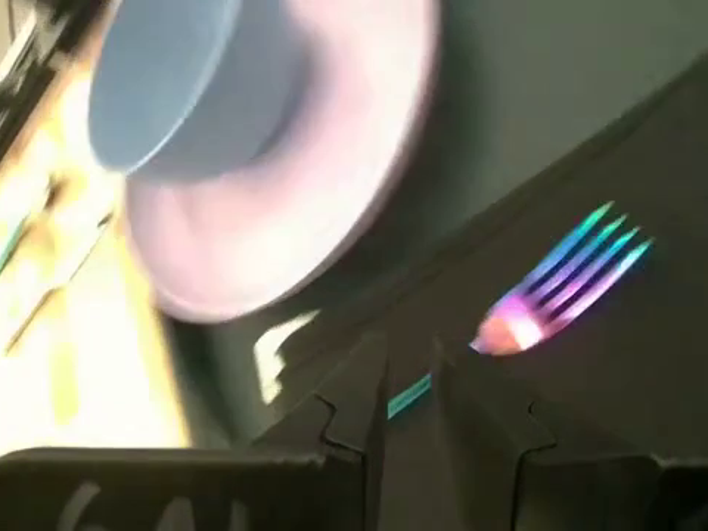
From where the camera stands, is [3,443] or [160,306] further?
[3,443]

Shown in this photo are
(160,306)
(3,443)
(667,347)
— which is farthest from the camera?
(3,443)

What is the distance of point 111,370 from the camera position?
0.372 metres

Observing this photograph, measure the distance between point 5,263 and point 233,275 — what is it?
16.43 inches

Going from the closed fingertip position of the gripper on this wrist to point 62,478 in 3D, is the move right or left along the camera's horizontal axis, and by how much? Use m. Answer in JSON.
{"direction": "left", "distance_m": 0.034}

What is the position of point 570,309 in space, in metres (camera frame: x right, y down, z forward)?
(0.080, 0.016, 0.175)

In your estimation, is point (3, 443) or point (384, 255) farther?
point (3, 443)

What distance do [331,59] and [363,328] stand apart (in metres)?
0.157

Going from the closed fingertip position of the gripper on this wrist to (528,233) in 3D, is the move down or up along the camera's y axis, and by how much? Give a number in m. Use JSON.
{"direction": "up", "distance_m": 0.032}

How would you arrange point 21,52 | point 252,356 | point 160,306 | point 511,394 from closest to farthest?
point 511,394 < point 252,356 < point 160,306 < point 21,52

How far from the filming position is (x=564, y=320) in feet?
0.576

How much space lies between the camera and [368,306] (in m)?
0.232

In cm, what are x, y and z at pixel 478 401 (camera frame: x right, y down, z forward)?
(1.9, 2.1, 7.4)

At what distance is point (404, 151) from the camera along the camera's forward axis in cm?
20.6

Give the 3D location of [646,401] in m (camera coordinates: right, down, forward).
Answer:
(0.097, 0.045, 0.156)

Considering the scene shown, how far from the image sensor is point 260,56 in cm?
22.7

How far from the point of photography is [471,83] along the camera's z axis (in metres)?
0.228

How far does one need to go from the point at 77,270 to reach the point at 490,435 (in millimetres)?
457

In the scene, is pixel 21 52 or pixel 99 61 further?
pixel 21 52

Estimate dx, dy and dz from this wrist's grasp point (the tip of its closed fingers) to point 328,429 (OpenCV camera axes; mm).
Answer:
(-16, 2, -46)

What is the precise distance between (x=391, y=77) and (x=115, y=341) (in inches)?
11.48

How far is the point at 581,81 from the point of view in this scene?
0.196 meters

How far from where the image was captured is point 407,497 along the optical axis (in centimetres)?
19.7

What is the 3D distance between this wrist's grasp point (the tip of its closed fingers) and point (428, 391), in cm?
10.1

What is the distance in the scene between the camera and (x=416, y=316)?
0.695 feet

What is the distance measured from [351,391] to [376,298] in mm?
156

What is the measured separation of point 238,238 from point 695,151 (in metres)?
0.234
